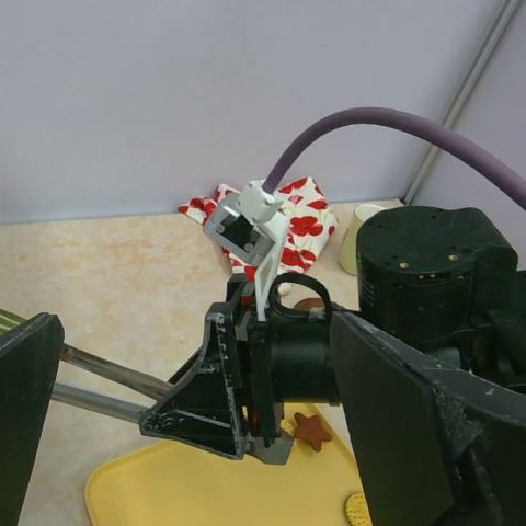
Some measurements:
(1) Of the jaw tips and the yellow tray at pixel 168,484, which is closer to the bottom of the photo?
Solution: the yellow tray at pixel 168,484
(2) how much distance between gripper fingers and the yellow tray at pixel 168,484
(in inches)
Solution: approx. 17 in
